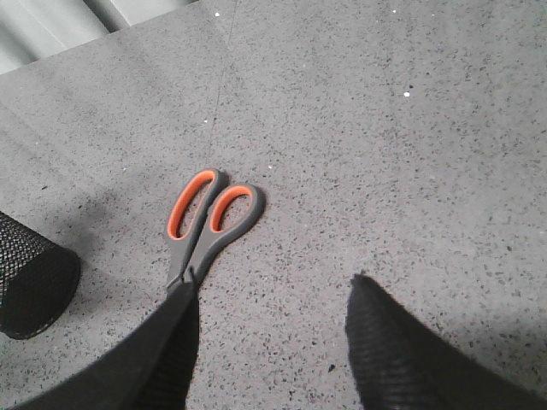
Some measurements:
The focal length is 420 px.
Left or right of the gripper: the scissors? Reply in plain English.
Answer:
To grasp the scissors, the jaws have to slide left.
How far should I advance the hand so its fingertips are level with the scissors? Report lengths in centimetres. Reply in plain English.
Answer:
In the gripper's forward direction, the gap from the tips to the scissors measures 18.1 cm.
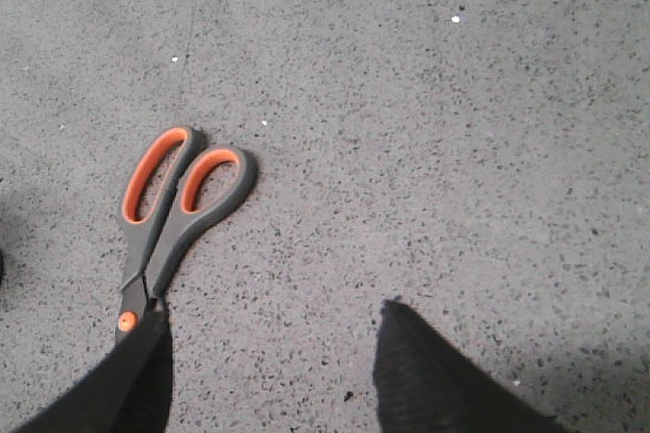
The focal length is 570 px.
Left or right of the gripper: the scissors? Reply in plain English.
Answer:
To grasp the scissors, the jaws have to slide left.
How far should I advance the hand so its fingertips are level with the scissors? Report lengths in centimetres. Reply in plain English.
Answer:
In the gripper's forward direction, the gap from the tips to the scissors measures 18.2 cm.
